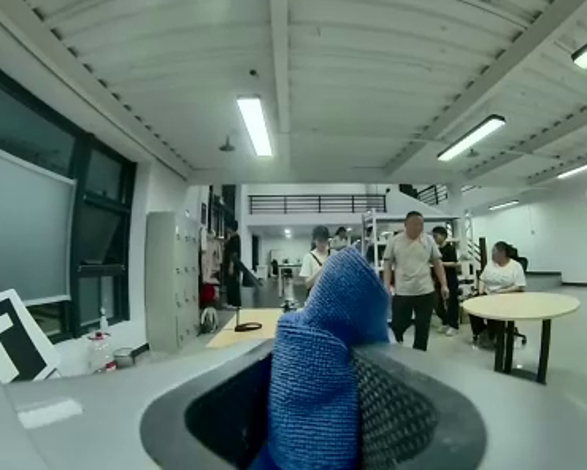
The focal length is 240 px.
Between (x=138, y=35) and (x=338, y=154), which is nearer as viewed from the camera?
(x=138, y=35)

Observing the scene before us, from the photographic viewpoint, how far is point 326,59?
5.522 ft

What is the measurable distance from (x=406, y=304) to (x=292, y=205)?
10.199 feet

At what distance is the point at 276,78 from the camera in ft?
5.56

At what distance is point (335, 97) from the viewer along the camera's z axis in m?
2.20

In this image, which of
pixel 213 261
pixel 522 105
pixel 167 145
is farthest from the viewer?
pixel 213 261

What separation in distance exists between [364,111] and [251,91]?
4.143 feet

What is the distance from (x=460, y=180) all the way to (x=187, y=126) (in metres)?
4.66

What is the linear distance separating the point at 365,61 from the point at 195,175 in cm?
348.1

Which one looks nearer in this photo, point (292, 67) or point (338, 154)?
point (292, 67)

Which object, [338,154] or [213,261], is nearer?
[338,154]

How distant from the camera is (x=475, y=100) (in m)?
1.71

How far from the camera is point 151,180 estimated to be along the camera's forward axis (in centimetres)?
304.9

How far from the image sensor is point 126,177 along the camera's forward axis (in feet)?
9.70

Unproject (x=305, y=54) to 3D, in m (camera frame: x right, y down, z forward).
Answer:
(0.065, -1.464, 1.640)

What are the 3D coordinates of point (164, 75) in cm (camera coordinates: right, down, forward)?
(-121.1, -141.8, 179.3)

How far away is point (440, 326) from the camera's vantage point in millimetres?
3159

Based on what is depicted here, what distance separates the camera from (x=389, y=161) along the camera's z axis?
3.81m

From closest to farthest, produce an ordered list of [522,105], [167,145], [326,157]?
[522,105]
[167,145]
[326,157]

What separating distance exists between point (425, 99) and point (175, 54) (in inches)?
96.57

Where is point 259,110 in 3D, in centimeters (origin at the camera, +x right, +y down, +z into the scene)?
(-31.0, -106.1, 188.9)

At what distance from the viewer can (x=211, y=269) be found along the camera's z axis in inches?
176.44

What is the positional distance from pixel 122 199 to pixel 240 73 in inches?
91.96
